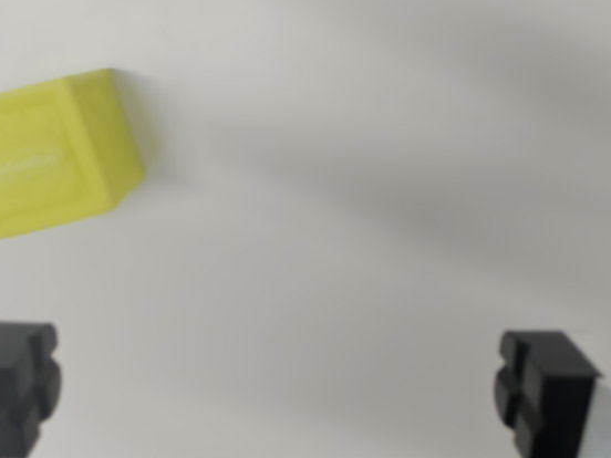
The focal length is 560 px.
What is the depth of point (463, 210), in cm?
27.9
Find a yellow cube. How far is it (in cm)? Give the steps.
Pixel: (44, 154)
Edge pixels: (23, 88), (61, 222)
Size in pixels = sqrt((61 - 23)^2 + (222 - 88)^2) = 139 px
True size ≈ 5.4 cm
Distance = focal length * true size / size in pixels = 560 * 5.4 / 139 = 21.8 cm
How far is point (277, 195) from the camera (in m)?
0.28
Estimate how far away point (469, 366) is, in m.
0.30
